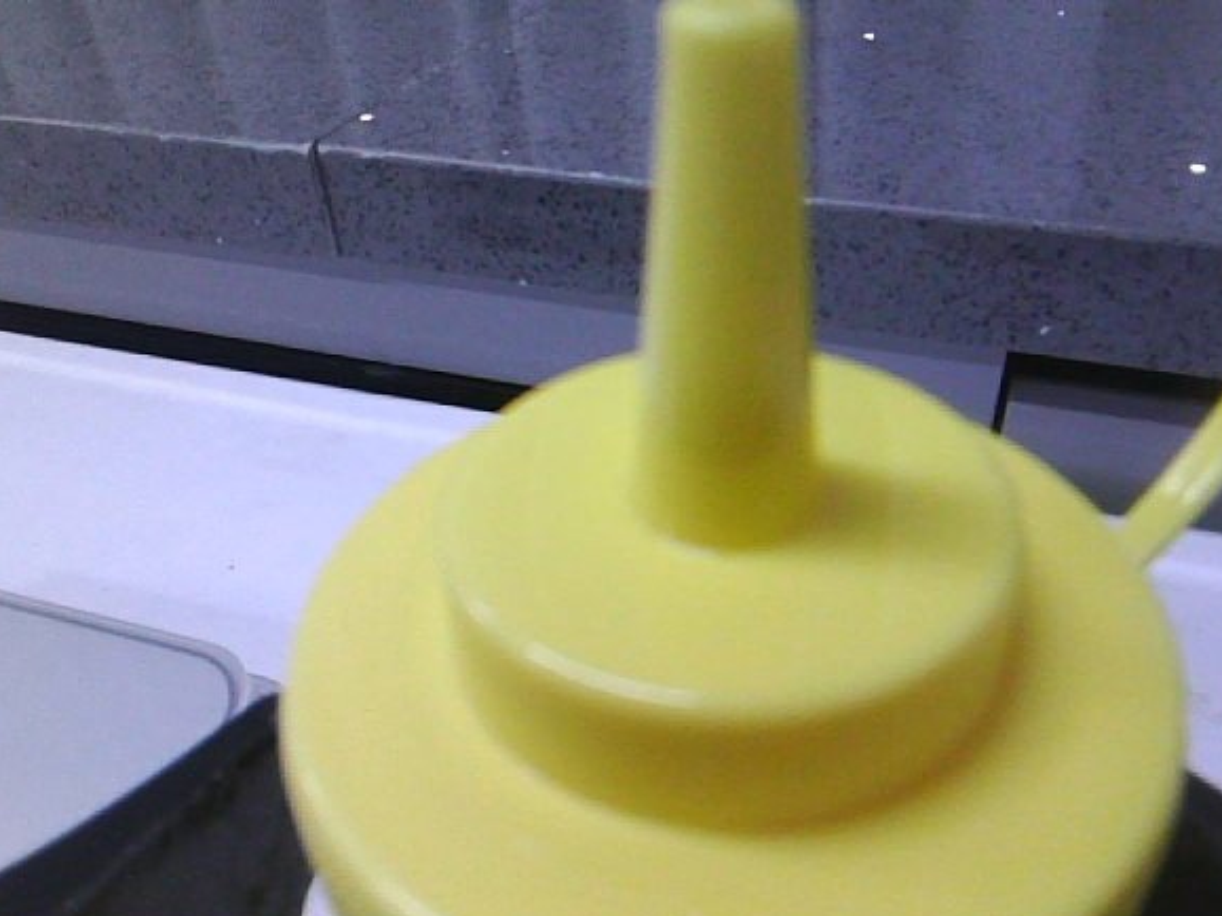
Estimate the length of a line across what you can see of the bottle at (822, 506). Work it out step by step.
Physical span ≈ 5.5 cm
Edges: (374, 506), (1092, 506)
Apparent span = 1092 − 374 = 718 px
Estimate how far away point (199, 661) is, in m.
0.242
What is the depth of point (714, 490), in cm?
6.2
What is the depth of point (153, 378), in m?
0.411
